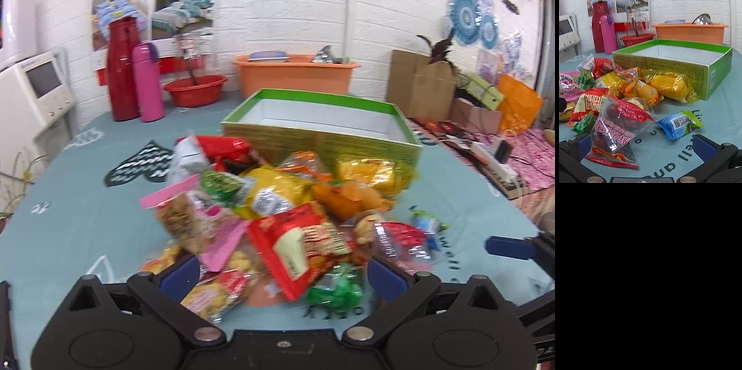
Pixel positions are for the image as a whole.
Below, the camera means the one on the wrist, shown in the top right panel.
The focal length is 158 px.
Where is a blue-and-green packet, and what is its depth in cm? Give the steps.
Pixel: (679, 124)
Opposite edges: (674, 113), (685, 135)
Size in pixels = sqrt((685 - 674)**2 + (135 - 113)**2) = 25 px
Actual size ~ 3.3 cm
Depth = focal length * actual size / size in pixels = 158 * 3.3 / 25 = 20.9 cm
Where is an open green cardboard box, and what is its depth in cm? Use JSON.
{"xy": [710, 76], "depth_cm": 26.2}
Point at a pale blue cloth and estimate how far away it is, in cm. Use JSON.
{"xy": [737, 106], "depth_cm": 24.5}
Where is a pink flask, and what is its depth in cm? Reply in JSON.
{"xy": [609, 33], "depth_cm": 68.7}
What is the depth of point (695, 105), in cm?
26.9
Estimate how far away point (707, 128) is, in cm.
21.1
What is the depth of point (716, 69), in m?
0.284
